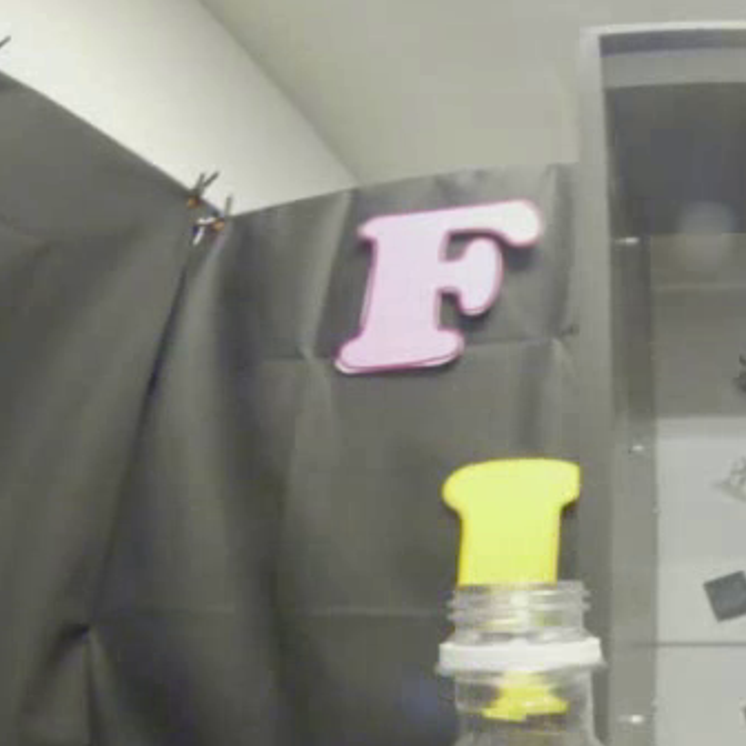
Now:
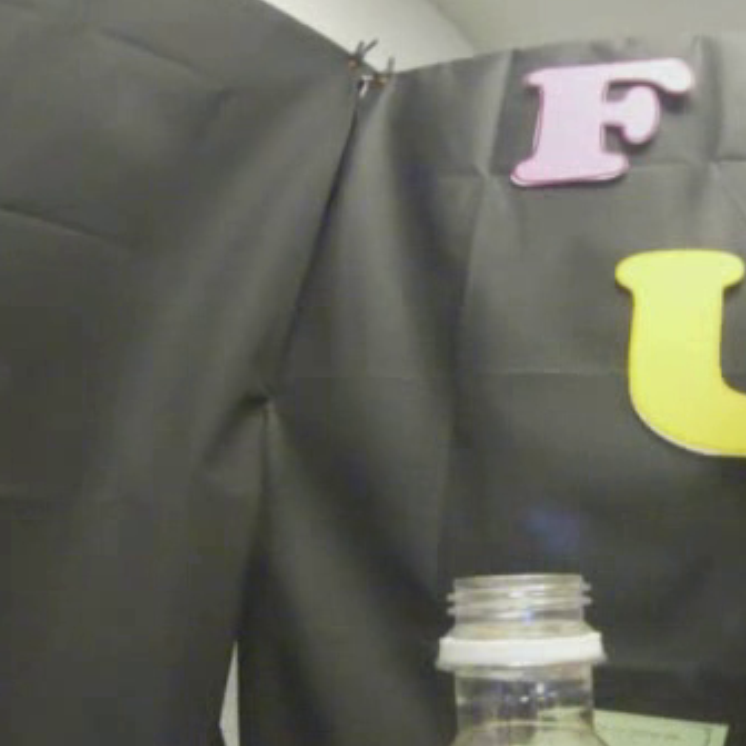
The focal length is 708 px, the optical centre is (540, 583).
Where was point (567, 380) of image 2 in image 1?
[391, 623]
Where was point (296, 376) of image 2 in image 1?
[117, 604]
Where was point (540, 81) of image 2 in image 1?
[375, 232]
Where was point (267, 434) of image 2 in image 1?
[92, 667]
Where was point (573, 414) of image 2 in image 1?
[398, 665]
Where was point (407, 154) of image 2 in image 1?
[232, 328]
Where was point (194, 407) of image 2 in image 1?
[11, 640]
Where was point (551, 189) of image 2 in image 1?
[378, 378]
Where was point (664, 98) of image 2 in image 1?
[507, 254]
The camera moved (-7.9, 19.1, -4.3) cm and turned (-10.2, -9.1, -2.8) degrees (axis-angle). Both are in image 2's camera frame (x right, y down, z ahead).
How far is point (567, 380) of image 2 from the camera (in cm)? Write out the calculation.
Same point in image 1: (391, 623)
Lens distortion: too large to triangulate
Depth by eye ≈ 87.9 cm
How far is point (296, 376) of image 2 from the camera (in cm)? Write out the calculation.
Same point in image 1: (117, 604)
Lens distortion: too large to triangulate
Depth by eye ≈ 99.6 cm
